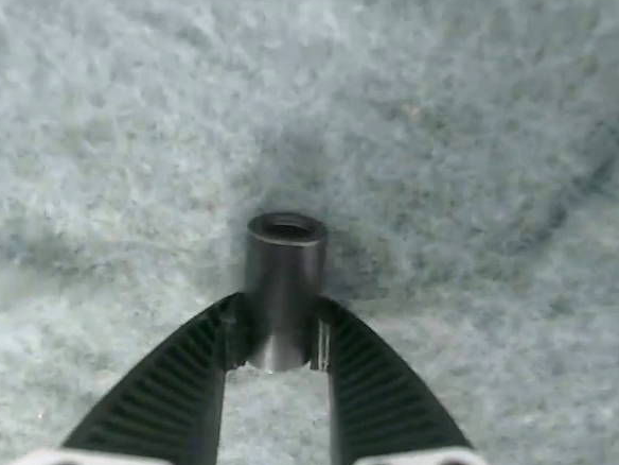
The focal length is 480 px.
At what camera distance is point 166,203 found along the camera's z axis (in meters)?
0.116

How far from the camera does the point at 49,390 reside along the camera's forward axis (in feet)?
0.452

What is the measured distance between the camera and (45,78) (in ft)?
0.347

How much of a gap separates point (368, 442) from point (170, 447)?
0.111 feet

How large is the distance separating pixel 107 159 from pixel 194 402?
0.059 meters

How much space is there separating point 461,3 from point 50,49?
87 mm

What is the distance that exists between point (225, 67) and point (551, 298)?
96mm

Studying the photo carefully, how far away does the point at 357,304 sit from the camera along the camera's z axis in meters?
0.124

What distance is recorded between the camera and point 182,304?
0.126 metres

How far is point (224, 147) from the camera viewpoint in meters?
0.110

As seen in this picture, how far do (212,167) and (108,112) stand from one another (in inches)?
1.01

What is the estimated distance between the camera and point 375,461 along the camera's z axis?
0.255ft

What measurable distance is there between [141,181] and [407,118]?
0.064m

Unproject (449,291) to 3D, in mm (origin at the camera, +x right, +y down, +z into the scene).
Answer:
(36, 15, 121)

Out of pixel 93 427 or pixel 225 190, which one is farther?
pixel 225 190

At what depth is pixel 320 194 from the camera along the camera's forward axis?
113 mm

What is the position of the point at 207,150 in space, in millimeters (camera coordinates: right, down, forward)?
(-24, -19, 110)

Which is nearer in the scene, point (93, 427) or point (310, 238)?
point (93, 427)

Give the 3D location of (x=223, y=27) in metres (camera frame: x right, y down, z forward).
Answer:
(-0.018, -0.043, 0.101)

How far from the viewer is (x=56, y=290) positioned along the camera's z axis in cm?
12.6
